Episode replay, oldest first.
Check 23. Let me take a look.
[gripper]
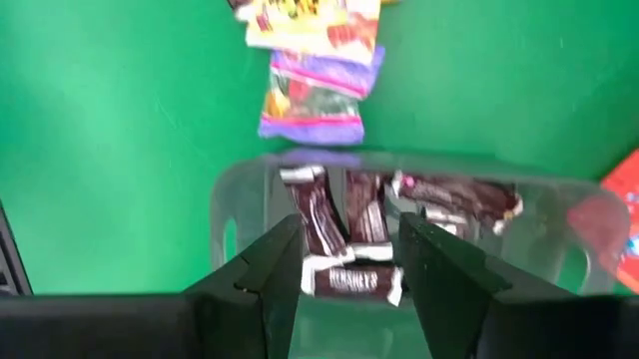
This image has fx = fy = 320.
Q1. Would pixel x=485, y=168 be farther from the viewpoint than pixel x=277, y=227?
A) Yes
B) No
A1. A) Yes

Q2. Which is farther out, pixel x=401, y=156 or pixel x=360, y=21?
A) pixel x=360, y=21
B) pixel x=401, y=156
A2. B) pixel x=401, y=156

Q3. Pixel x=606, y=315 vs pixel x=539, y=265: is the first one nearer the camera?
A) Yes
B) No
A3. A) Yes

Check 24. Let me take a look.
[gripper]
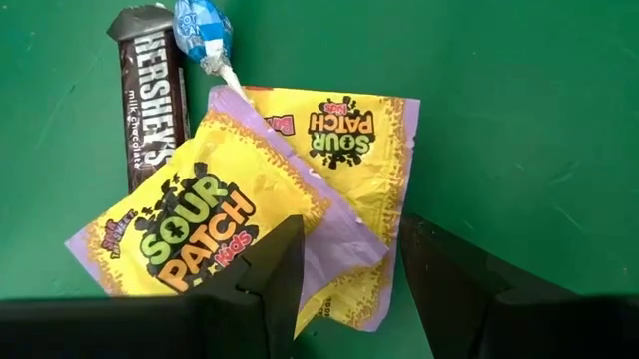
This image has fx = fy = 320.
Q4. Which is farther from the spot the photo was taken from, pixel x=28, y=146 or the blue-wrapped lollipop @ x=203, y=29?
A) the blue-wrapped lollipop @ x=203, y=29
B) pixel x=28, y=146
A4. B) pixel x=28, y=146

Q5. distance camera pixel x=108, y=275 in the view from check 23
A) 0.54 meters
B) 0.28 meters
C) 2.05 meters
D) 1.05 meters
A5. B) 0.28 meters

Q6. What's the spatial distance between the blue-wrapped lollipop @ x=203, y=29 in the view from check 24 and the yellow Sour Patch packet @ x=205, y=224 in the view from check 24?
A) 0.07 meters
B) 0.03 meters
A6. A) 0.07 meters

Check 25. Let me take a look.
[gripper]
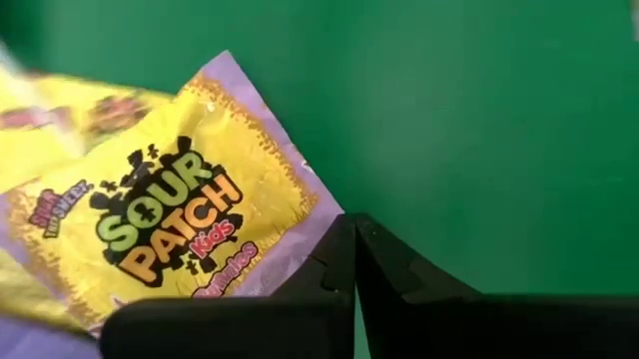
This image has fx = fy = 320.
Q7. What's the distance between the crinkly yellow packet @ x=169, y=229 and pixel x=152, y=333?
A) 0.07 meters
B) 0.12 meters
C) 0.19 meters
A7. A) 0.07 meters

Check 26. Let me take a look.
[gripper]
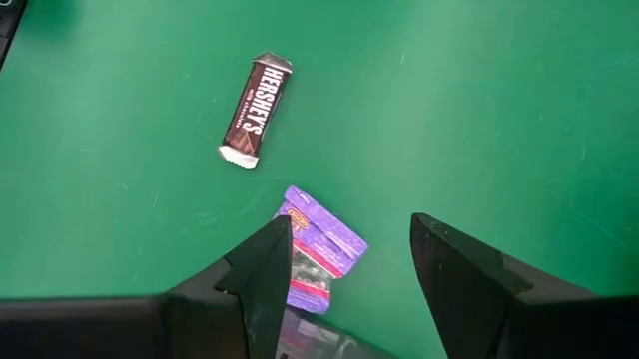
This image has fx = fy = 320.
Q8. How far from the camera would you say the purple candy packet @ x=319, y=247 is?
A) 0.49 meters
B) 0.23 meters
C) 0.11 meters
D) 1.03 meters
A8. B) 0.23 meters

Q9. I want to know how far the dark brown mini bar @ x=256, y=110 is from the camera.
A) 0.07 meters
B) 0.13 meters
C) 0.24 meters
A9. C) 0.24 meters

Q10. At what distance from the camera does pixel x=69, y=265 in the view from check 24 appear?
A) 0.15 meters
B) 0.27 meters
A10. A) 0.15 meters

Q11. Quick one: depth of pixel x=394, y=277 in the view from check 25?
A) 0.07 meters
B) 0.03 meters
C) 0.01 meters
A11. A) 0.07 meters

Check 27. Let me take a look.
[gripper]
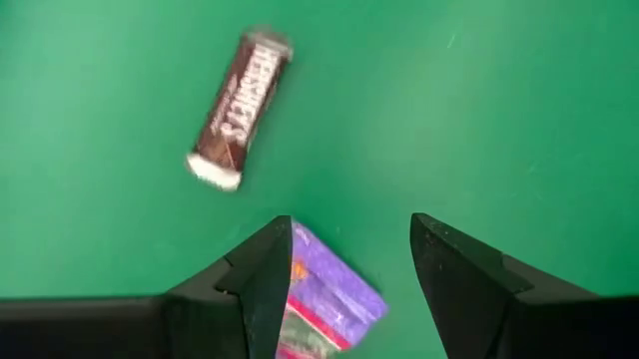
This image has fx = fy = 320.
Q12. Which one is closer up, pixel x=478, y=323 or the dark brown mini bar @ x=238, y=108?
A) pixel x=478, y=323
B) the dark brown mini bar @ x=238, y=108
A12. A) pixel x=478, y=323

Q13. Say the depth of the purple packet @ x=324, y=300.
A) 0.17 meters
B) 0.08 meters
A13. A) 0.17 meters

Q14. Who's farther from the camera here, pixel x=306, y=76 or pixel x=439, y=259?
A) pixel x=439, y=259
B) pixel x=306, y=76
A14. B) pixel x=306, y=76

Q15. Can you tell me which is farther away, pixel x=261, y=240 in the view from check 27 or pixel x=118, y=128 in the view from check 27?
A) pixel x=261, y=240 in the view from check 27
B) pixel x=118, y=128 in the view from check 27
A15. B) pixel x=118, y=128 in the view from check 27

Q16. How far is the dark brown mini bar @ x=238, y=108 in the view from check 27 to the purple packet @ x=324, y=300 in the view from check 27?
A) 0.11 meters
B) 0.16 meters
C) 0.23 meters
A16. A) 0.11 meters

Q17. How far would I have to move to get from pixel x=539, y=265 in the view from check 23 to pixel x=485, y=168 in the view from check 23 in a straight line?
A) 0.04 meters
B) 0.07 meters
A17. B) 0.07 meters

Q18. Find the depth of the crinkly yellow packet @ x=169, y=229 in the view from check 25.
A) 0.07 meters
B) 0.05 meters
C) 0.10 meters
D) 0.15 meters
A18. C) 0.10 meters

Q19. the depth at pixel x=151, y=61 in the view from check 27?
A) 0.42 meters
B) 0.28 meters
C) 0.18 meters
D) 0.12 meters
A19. C) 0.18 meters

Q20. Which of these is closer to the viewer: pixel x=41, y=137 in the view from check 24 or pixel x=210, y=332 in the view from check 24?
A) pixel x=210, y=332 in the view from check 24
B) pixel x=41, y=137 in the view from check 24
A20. A) pixel x=210, y=332 in the view from check 24

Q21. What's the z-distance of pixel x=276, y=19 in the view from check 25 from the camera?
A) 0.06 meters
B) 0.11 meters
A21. B) 0.11 meters

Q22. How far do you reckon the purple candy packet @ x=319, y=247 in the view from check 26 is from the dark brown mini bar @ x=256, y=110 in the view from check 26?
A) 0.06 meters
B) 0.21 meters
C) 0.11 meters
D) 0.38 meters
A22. C) 0.11 meters

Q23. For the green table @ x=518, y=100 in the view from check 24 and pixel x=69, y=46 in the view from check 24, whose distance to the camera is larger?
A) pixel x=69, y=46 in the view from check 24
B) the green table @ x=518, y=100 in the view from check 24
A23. A) pixel x=69, y=46 in the view from check 24

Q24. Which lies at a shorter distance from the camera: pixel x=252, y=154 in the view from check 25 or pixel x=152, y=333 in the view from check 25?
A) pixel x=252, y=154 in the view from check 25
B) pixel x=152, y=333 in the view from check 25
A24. B) pixel x=152, y=333 in the view from check 25

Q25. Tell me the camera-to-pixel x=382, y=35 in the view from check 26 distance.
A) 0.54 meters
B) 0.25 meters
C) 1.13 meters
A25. B) 0.25 meters

